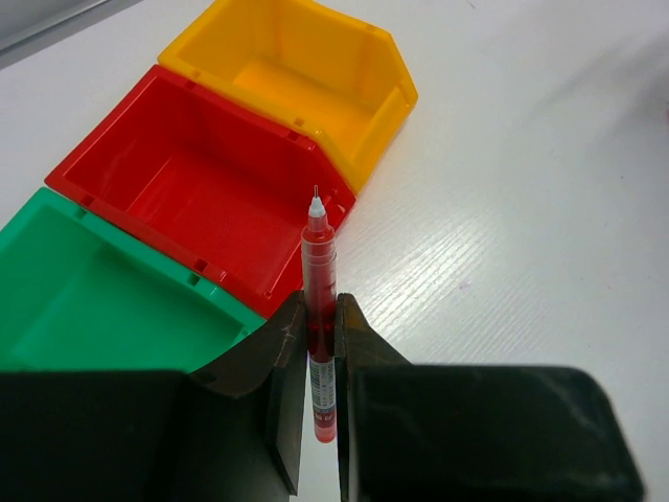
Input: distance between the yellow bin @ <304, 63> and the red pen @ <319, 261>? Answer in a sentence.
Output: The straight-line distance between the yellow bin @ <304, 63> and the red pen @ <319, 261> is 32.7 centimetres.
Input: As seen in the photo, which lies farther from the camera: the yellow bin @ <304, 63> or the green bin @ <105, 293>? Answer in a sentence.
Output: Between the yellow bin @ <304, 63> and the green bin @ <105, 293>, the object deeper in the scene is the yellow bin.
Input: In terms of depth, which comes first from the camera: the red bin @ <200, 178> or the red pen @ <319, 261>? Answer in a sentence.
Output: Of the red bin @ <200, 178> and the red pen @ <319, 261>, the camera is closer to the red pen.
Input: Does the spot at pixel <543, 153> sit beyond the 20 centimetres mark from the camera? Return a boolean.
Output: true
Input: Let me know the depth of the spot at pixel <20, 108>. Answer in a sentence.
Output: From the lens, the spot at pixel <20, 108> is about 37.2 centimetres away.
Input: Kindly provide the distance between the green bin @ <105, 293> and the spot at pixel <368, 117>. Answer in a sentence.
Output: The green bin @ <105, 293> and the spot at pixel <368, 117> are 27.5 centimetres apart.
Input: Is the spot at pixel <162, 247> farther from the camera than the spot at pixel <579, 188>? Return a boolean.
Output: false
